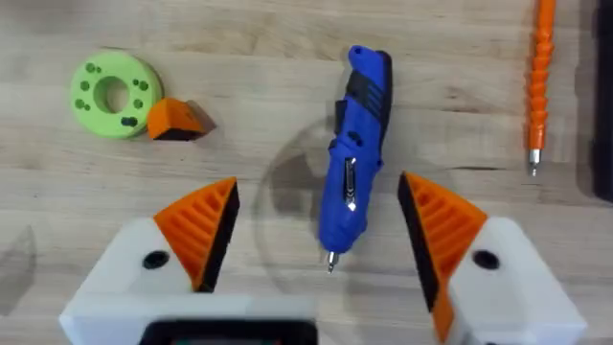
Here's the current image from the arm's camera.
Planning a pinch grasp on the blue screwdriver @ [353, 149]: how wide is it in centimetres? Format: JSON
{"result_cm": 5.4}
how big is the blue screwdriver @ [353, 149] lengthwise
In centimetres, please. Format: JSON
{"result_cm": 20.5}
